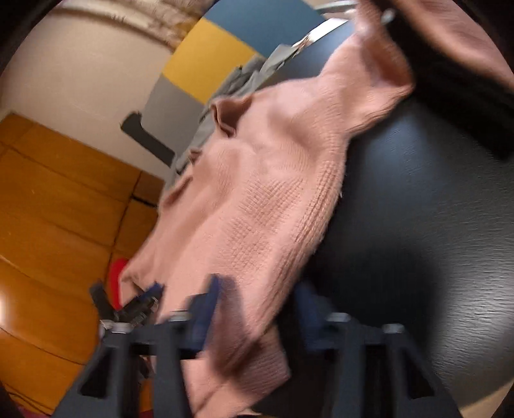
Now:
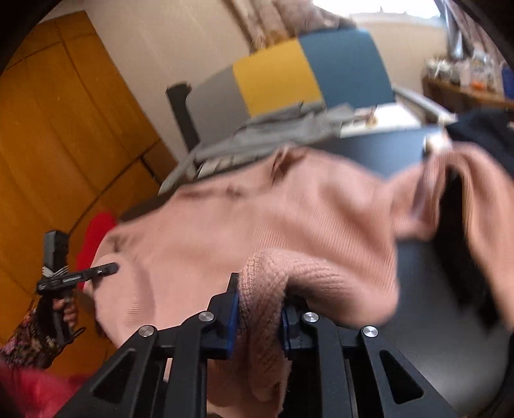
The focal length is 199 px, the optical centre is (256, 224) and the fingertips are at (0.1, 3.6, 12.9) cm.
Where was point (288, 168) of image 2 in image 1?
[238, 118]
